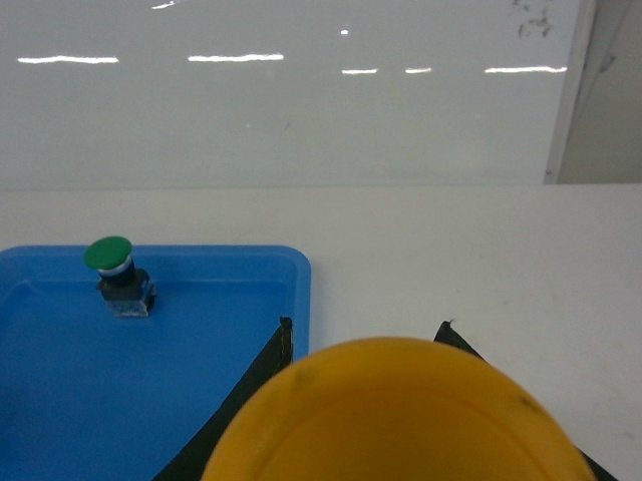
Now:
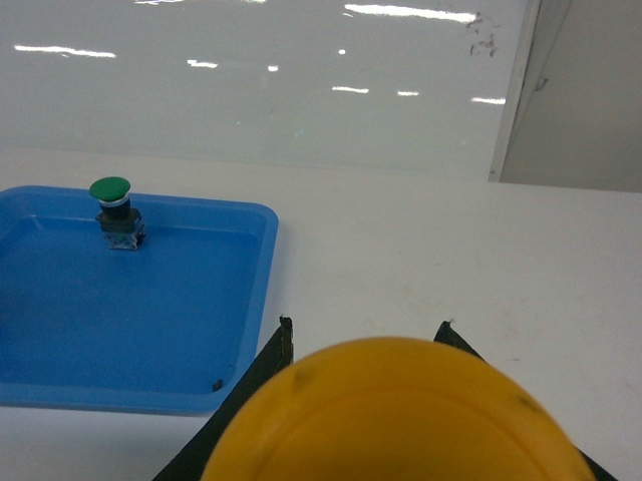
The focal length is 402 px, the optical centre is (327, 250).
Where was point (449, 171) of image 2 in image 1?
[498, 174]
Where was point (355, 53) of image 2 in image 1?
[381, 48]
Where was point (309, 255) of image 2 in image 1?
[350, 303]
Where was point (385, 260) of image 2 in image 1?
[441, 301]
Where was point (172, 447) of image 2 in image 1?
out of view
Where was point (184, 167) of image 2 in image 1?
[194, 199]
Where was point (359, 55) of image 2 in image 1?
[386, 50]
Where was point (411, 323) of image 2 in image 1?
hidden
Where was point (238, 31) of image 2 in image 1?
[242, 36]
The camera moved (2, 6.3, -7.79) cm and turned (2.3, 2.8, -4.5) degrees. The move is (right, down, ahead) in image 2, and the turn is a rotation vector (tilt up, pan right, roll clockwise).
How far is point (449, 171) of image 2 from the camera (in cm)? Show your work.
Same point in image 1: (498, 174)
Lens distortion: small
Corrected for the turn = (498, 174) rotated by (-2.3, -2.8, 4.5) degrees = (479, 204)
Disparity in y = 204 − 171 = 33 px
Pixels from centre = 204 − 250 = -46 px
Depth = (focal length × move down − pixels from centre × move ahead) / disparity = (402 × 6.3 − (-46) × (-7.79)) / 33 = (2532.6 − 358.34) / 33 = 2174.26 / 33 = 65.9 cm
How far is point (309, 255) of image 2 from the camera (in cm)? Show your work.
Same point in image 1: (350, 303)
Lens distortion: small
Corrected for the turn = (350, 303) rotated by (-2.3, -2.8, 4.5) degrees = (326, 320)
Disparity in y = 320 − 255 = 65 px
Pixels from centre = 320 − 250 = 70 px
Depth = (focal length × move down − pixels from centre × move ahead) / disparity = (402 × 6.3 − 70 × (-7.79)) / 65 = (2532.6 − (-545.3)) / 65 = 3077.9 / 65 = 47.4 cm
